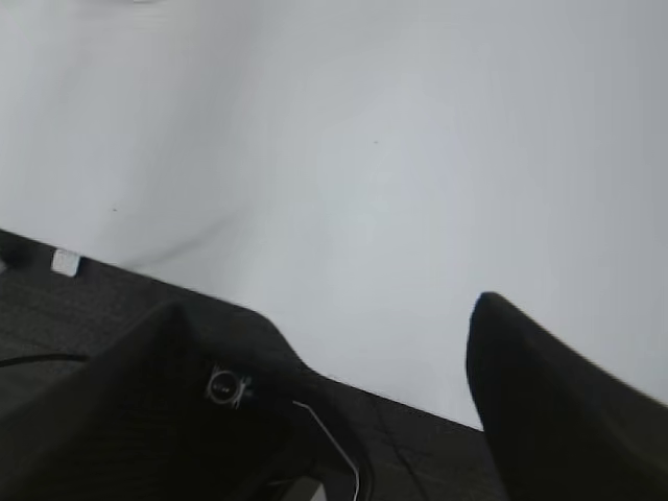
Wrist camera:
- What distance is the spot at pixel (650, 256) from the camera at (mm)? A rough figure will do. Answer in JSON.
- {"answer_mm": 298}
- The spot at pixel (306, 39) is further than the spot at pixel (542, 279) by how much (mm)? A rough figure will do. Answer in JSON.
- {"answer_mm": 68}
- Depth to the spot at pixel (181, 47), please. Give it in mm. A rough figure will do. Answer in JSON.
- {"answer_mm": 387}
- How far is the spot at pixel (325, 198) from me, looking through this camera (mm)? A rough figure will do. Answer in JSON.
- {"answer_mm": 338}
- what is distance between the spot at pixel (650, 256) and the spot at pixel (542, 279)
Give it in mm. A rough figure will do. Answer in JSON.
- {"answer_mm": 62}
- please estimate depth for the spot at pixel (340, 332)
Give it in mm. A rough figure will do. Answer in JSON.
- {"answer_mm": 315}
